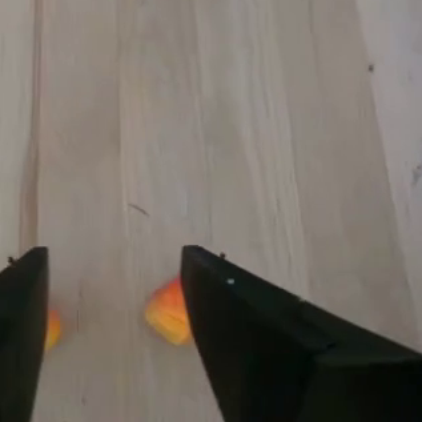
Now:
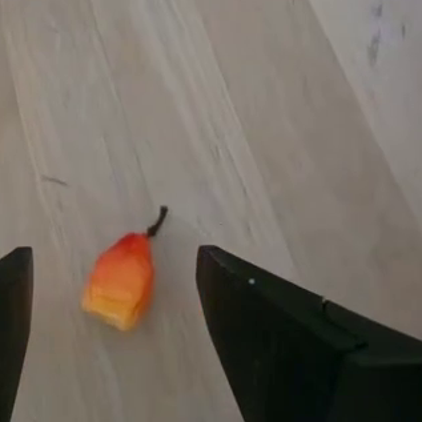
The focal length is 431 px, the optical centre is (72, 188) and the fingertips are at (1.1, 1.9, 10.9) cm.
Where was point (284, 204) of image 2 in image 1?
[317, 275]
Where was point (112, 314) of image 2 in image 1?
[176, 331]
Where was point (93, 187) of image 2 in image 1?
[169, 223]
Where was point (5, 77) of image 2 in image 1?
[114, 111]
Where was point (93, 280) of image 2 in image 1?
[161, 300]
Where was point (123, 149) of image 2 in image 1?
[199, 199]
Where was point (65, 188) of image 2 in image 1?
[147, 218]
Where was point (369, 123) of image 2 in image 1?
[399, 231]
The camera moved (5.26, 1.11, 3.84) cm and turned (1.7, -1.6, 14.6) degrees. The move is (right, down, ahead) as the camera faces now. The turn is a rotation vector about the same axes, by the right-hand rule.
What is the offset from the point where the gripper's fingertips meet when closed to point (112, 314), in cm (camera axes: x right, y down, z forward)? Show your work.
Match in image 1: (176, 331)
Lens distortion: small
With the camera's turn undone = (176, 331) rotated by (-1.7, 1.6, -14.6) degrees = (225, 313)
Parallax in x = 225 − 112 = 113 px
Pixels from centre = 225 − 72 = 153 px
Depth = (focal length × move right − pixels from centre × move ahead) / parallax = (431 × 5.26 − 153 × 3.84) / 113 = (2267.06 − 587.52) / 113 = 1679.54 / 113 = 14.9 cm
Right of the camera = (x − centre x) × depth / focal length = (112 − 72) × 14.9 / 431 = 1.4 cm
Down from the camera = (y − centre y) × depth / focal length = (314 − 188) × 14.9 / 431 = 4.4 cm
Offset = (right, down, depth) − fingertips = (1.4, 4.4, 14.9) − (1.1, 1.9, 10.9) = (0.3, 2.5, 4.0) cm
If I closed now, would that point be between the fingertips? no
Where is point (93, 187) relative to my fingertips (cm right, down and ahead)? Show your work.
Match in image 1: (169, 223)
Lens distortion: small
With the camera's turn undone = (169, 223) rotated by (-1.7, 1.6, -14.6) degrees = (189, 209)
Parallax in x = 189 − 93 = 96 px
Pixels from centre = 189 − 72 = 117 px
Depth = (focal length × move right − pixels from centre × move ahead) / parallax = (431 × 5.26 − 117 × 3.84) / 96 = (2267.06 − 449.28) / 96 = 1817.78 / 96 = 18.9 cm
Right of the camera = (x − centre x) × depth / focal length = (93 − 72) × 18.9 / 431 = 0.9 cm
Down from the camera = (y − centre y) × depth / focal length = (187 − 188) × 18.9 / 431 = 0.0 cm
Offset = (right, down, depth) − fingertips = (0.9, 0.0, 18.9) − (1.1, 1.9, 10.9) = (-0.2, -1.9, 8.0) cm
If I closed now, would that point be between the fingertips? no
